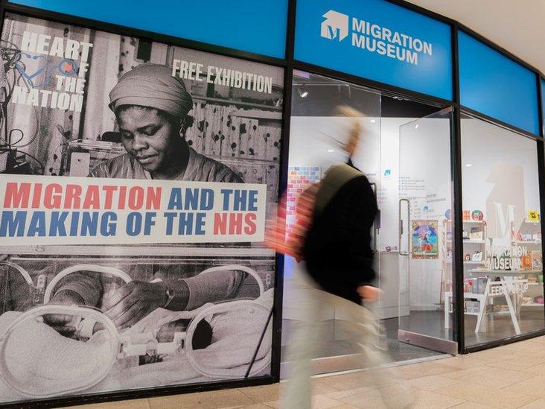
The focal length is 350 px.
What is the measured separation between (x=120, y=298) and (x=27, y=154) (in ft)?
3.37

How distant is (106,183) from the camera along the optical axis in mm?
2252

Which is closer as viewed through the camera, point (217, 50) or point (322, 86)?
point (217, 50)

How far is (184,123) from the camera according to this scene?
97.8 inches

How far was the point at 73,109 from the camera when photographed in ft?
7.30

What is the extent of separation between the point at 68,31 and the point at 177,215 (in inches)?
53.5

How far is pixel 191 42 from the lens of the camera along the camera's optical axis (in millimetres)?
2518

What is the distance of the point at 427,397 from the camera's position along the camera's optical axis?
7.70 ft

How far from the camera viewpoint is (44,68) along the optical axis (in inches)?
86.0

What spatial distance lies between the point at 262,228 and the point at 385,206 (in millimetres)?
3270

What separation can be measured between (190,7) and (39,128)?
4.36ft

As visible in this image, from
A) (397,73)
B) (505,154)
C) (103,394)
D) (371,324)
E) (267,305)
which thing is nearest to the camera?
(371,324)

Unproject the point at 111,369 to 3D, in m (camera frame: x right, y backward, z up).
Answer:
(-0.99, -2.16, -1.01)

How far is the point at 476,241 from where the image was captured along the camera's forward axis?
5086 mm

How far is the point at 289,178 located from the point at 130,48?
188 cm

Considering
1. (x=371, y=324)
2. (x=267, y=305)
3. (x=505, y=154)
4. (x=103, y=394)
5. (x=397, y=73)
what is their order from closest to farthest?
(x=371, y=324)
(x=103, y=394)
(x=267, y=305)
(x=397, y=73)
(x=505, y=154)

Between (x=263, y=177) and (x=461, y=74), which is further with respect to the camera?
(x=461, y=74)

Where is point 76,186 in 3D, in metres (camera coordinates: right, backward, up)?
(-1.21, -2.18, 0.11)

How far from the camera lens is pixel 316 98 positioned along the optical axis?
3900 millimetres

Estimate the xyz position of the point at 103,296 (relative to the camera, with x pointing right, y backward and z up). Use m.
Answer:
(-1.04, -2.18, -0.57)

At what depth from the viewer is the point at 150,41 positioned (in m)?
2.43

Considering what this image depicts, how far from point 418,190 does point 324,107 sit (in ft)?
6.18

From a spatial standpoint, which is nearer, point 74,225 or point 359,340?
point 359,340
